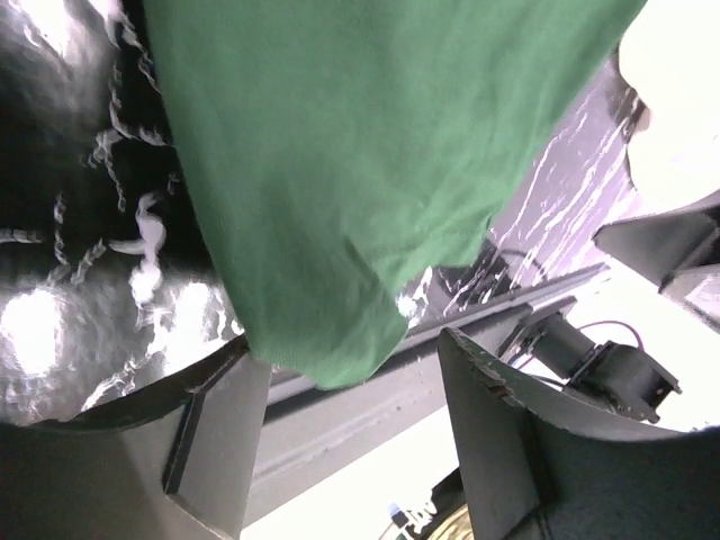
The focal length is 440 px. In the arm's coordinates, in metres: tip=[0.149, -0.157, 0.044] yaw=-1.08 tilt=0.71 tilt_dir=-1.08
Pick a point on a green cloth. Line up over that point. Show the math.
Green cloth: pixel (356, 135)
Going straight down, the gripper lands at: (356, 330)
Error right in the picture: about 0.025 m
Error up in the picture: about 0.050 m
Picture right, in the arm's axes = (cos(yaw), sin(yaw)) = (cos(-1.08), sin(-1.08)) = (0.471, -0.882)
Picture up, in the arm's axes = (-sin(yaw), cos(yaw)) = (0.882, 0.471)
Move = error right * picture right + error up * picture up = 0.025 * (0.471, -0.882) + 0.050 * (0.882, 0.471) = (0.056, 0.002) m
Target = tip + move = (0.149, -0.157) + (0.056, 0.002) = (0.205, -0.155) m
Length of the move = sqrt(0.056^2 + 0.002^2) = 0.056 m
Lined up to begin with (within 0.02 m)? 0.056 >= 0.02, so no
